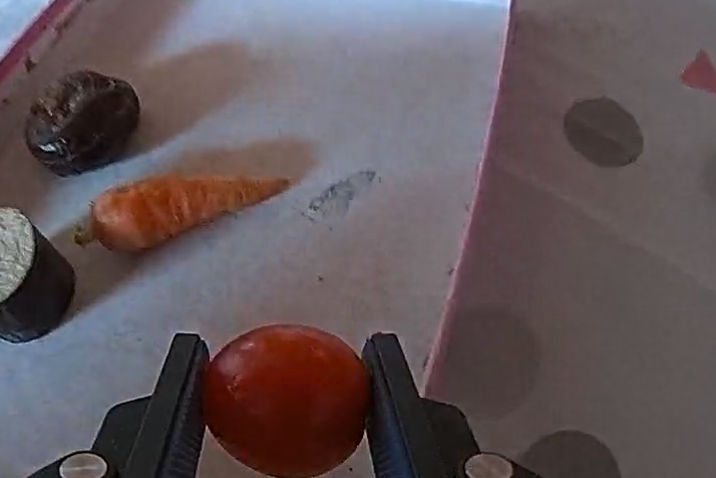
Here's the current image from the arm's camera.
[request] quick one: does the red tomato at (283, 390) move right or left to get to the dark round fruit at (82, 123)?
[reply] left
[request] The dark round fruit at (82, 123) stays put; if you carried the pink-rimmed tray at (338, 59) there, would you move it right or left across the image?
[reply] left
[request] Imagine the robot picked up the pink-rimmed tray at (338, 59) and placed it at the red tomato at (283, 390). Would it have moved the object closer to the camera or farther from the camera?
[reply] closer
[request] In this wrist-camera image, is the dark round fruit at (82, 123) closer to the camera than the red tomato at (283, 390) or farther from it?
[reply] farther
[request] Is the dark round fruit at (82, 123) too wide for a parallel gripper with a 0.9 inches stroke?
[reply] yes
